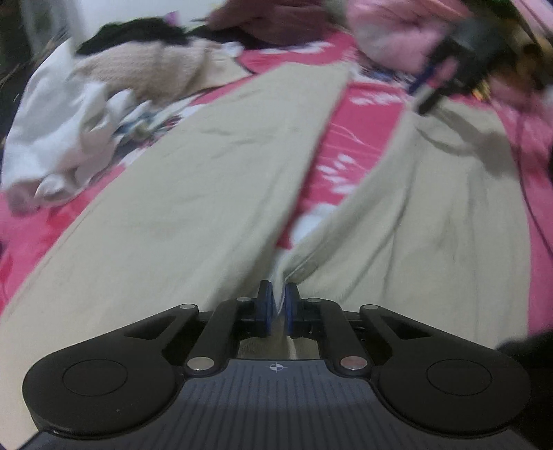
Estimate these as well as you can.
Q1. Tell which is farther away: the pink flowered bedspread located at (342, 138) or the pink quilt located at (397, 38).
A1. The pink quilt sits farther back.

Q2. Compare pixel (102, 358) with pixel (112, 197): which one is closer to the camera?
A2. Pixel (102, 358) is closest.

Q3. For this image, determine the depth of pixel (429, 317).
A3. Maybe 5.5 inches.

